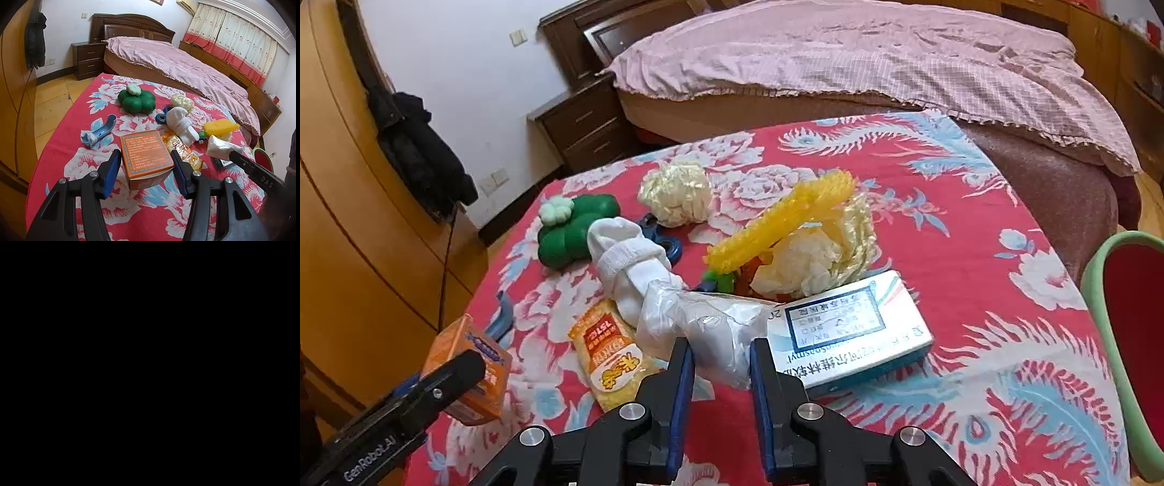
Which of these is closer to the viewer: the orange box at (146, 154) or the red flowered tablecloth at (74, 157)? the orange box
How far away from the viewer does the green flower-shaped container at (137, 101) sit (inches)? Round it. 10 inches
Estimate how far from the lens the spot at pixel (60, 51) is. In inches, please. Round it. 41 inches
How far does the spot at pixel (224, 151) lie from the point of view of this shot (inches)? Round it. 6 inches
